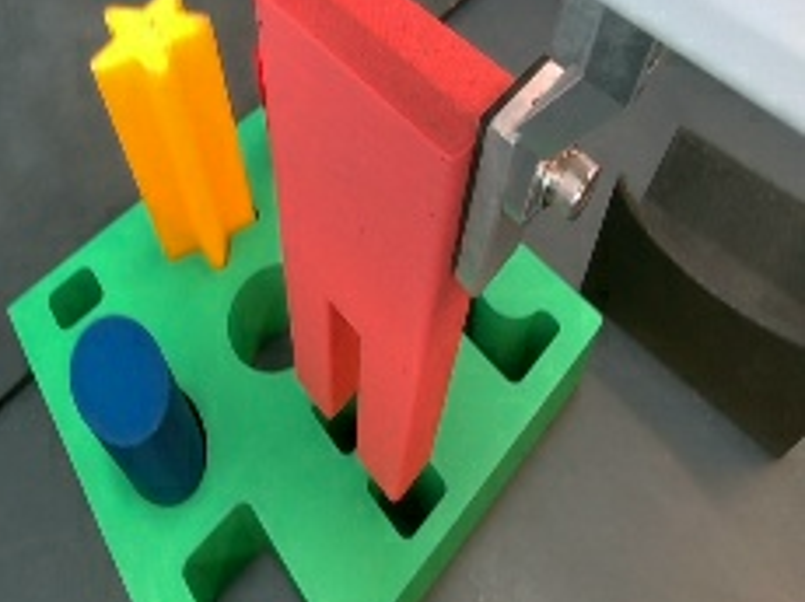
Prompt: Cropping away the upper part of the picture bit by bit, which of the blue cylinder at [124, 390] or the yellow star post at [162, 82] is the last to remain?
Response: the blue cylinder

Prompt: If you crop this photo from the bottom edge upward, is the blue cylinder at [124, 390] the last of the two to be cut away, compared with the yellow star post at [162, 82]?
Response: no

